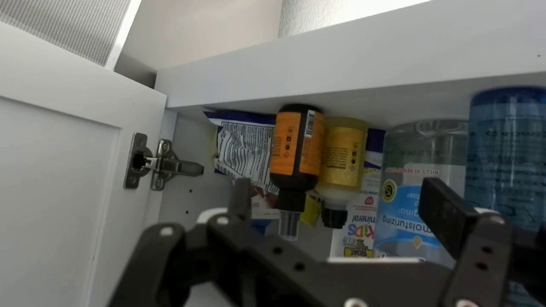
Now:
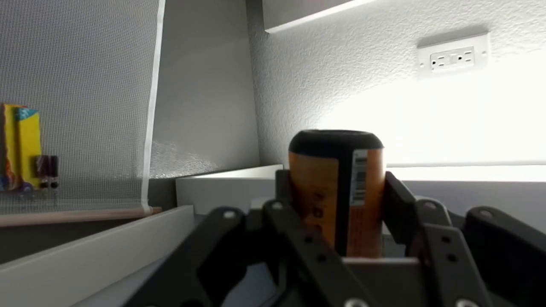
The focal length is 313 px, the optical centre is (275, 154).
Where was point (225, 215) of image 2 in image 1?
on the gripper
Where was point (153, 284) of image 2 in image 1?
on the gripper
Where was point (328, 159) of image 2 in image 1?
moved
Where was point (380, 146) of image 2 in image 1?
moved
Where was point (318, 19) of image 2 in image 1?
out of view
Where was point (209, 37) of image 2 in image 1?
out of view
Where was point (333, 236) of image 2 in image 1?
moved
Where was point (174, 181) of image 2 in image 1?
[155, 73]
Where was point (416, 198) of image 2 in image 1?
on the gripper
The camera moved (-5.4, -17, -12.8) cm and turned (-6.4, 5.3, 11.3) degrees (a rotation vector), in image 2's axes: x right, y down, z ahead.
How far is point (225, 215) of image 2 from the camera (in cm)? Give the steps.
Match in image 1: it moves with the camera, so can't triangulate
Depth by eye ≈ 11.6 cm
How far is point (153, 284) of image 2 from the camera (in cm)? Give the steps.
Match in image 1: it moves with the camera, so can't triangulate
Depth by eye ≈ 8.5 cm
